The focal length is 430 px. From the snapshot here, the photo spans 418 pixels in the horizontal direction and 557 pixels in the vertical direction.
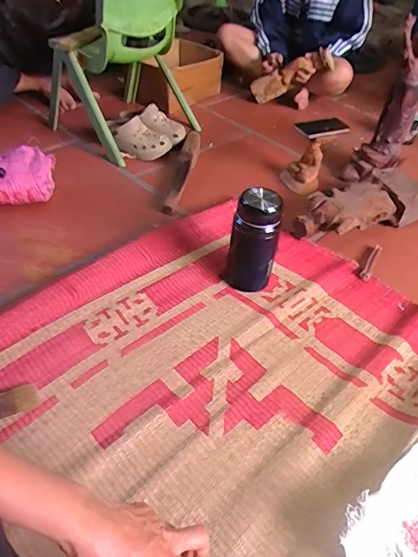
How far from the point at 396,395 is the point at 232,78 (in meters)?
1.393

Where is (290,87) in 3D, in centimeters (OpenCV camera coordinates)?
(30.1, -69.8, 154.8)

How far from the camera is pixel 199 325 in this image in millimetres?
836

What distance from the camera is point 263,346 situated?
0.814m

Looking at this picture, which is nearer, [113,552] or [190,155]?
[113,552]

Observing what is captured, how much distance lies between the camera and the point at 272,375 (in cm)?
76.7

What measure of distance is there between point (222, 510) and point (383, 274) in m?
0.618

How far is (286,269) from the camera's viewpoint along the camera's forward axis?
37.87 inches

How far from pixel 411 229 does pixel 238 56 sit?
3.193 ft

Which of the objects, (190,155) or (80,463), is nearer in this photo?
(80,463)

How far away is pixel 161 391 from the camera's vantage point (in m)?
0.726

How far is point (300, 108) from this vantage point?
1.599m

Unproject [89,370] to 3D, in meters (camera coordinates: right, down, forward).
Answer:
(-0.206, 0.159, 0.748)

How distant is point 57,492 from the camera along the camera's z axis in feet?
1.180

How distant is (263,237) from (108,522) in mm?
565

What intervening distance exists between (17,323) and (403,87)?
3.491 ft

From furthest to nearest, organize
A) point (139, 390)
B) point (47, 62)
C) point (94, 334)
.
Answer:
1. point (47, 62)
2. point (94, 334)
3. point (139, 390)

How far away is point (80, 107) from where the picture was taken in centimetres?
143.5

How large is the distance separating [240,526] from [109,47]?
106.7 cm

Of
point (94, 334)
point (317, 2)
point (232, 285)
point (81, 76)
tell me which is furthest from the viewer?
point (317, 2)

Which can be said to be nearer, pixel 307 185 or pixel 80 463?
pixel 80 463

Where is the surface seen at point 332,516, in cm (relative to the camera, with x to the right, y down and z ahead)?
(17.7, 34.0, 60.6)

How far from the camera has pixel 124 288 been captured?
0.886 metres
